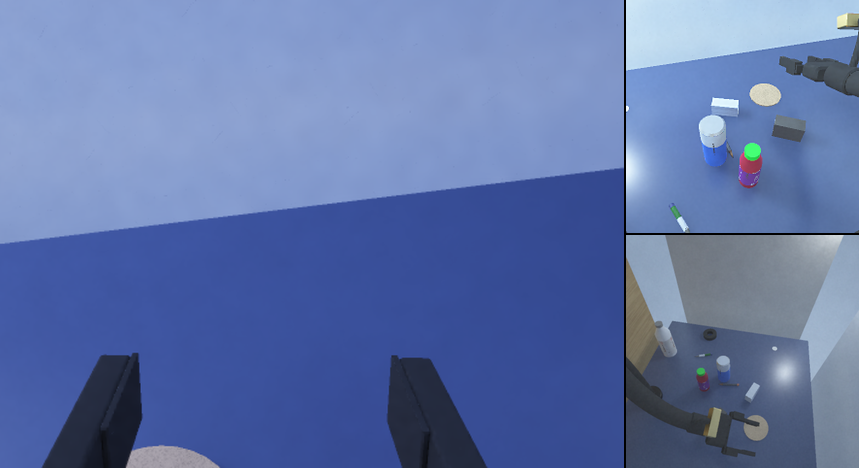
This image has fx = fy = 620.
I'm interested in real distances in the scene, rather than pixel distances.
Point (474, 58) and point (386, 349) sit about 11.9 inches from each other.
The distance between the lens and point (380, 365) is 13.0 inches.
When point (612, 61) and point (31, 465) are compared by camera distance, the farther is point (612, 61).
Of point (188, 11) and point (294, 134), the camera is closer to point (188, 11).
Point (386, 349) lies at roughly 13.3 inches from the camera.
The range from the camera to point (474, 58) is 21.0 inches.
